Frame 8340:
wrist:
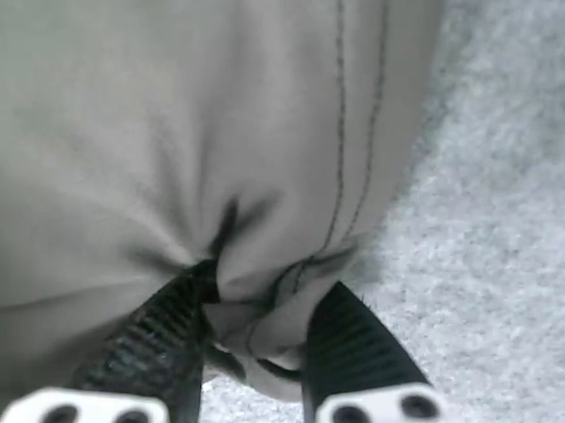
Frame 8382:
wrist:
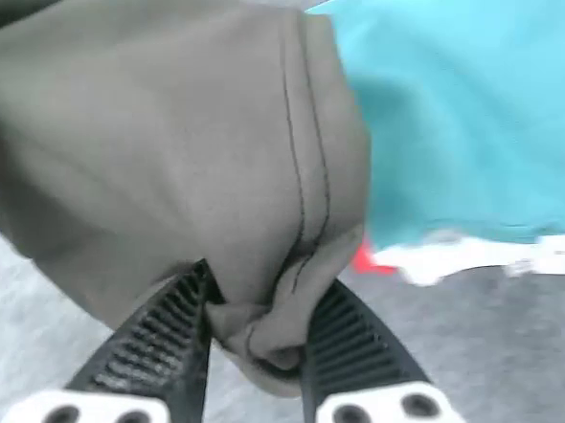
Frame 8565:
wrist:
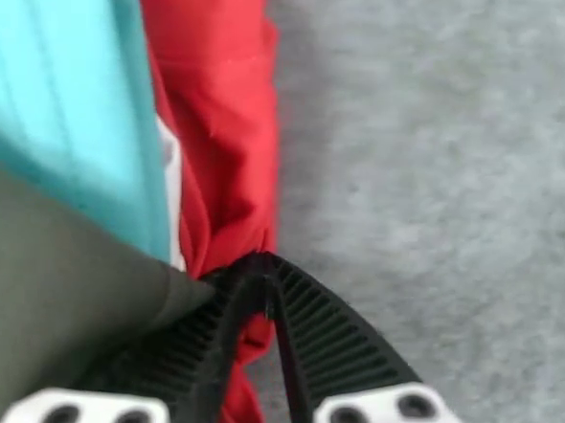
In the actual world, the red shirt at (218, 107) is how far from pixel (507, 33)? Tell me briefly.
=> roughly 68 mm
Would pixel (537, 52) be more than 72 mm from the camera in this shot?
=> yes
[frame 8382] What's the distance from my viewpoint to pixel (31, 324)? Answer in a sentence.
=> It's about 272 mm away.
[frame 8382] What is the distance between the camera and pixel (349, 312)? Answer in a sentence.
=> I'd estimate 122 mm.
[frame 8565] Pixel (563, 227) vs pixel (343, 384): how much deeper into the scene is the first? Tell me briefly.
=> By about 31 mm.
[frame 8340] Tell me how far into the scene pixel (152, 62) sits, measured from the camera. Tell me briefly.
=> Around 106 mm.
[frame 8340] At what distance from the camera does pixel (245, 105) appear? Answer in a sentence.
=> I'd say 107 mm.
